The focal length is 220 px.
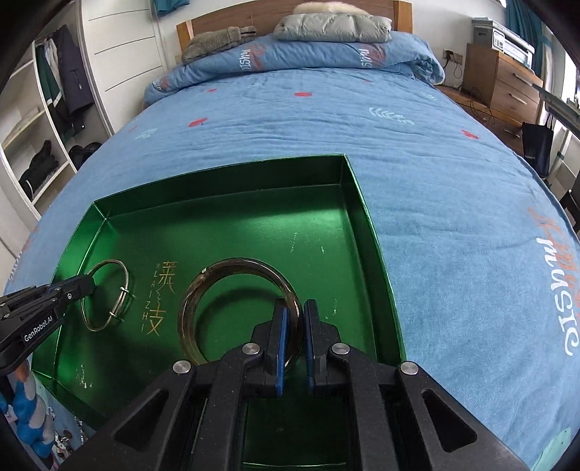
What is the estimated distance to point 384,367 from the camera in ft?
0.223

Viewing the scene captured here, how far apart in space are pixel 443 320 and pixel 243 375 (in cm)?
12.8

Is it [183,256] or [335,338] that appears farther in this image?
[183,256]

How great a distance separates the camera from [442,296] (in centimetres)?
12.9

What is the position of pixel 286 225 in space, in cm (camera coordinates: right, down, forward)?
(-0.7, -1.7, 17.4)

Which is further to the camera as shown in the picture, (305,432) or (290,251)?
(290,251)

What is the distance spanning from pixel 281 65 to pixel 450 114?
75.1 centimetres

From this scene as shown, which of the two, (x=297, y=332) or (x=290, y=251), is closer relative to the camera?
(x=297, y=332)

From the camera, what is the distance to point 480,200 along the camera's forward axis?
0.184m

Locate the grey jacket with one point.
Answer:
[334, 25]

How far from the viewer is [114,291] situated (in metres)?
0.147

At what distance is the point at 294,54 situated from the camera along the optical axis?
0.715 meters

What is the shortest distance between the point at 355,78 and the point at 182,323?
0.852m

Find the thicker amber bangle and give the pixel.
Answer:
[225, 268]

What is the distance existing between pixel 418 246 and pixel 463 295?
0.053 metres

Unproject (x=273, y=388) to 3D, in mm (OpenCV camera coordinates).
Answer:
(-7, 45, 60)

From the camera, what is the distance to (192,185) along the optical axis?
7.49 inches

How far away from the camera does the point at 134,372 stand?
0.107 meters

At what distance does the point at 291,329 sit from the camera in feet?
0.346
